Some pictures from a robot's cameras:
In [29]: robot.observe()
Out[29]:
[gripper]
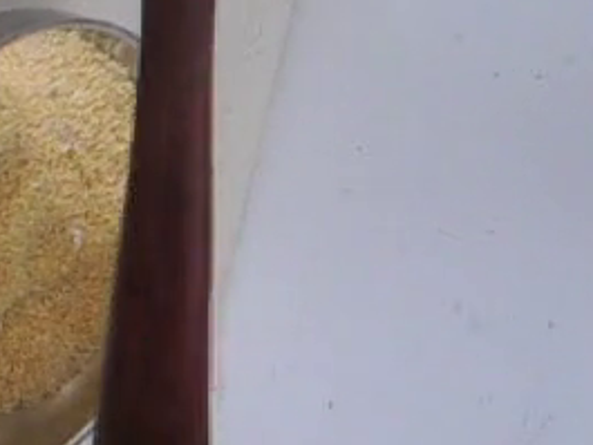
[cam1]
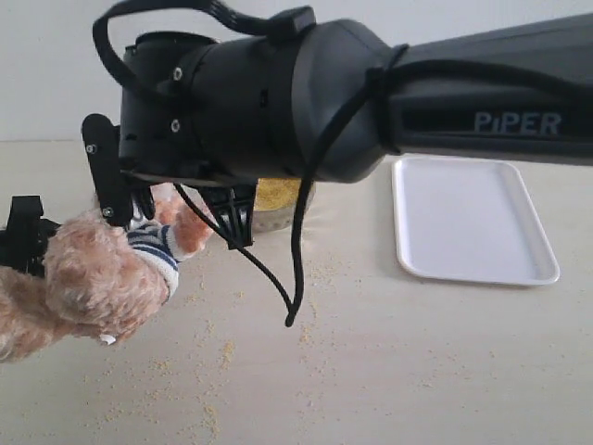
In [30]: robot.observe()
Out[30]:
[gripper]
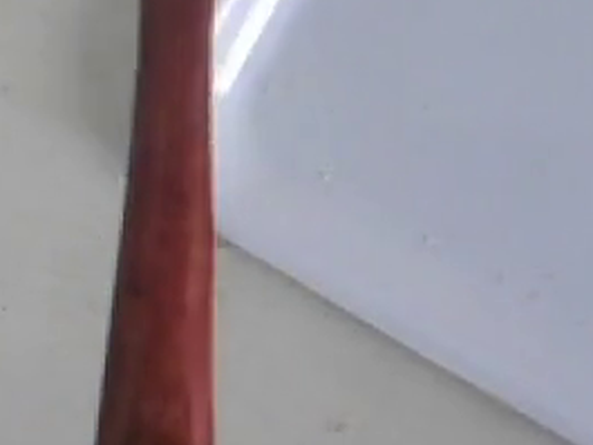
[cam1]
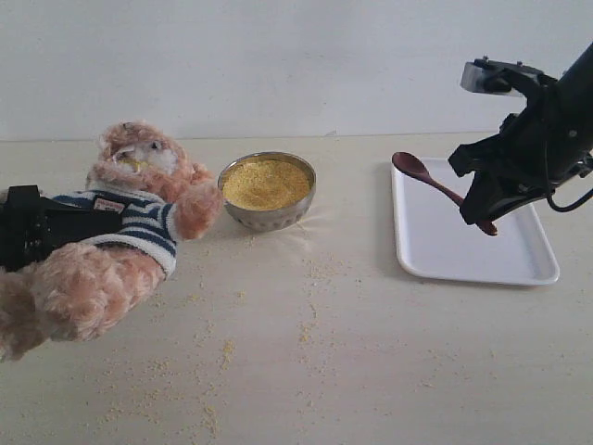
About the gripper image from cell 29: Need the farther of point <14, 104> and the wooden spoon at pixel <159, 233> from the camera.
point <14, 104>
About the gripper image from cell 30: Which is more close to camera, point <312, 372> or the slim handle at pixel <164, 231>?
the slim handle at pixel <164, 231>
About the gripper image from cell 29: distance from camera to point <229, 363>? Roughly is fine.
21 in
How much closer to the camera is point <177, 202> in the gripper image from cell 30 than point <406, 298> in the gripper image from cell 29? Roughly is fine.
15 in
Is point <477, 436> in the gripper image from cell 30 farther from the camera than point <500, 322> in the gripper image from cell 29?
no
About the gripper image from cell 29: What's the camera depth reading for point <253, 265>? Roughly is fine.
21 in
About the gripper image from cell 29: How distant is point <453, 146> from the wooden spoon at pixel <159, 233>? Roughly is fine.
15 in
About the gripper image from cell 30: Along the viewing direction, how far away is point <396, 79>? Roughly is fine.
10 in
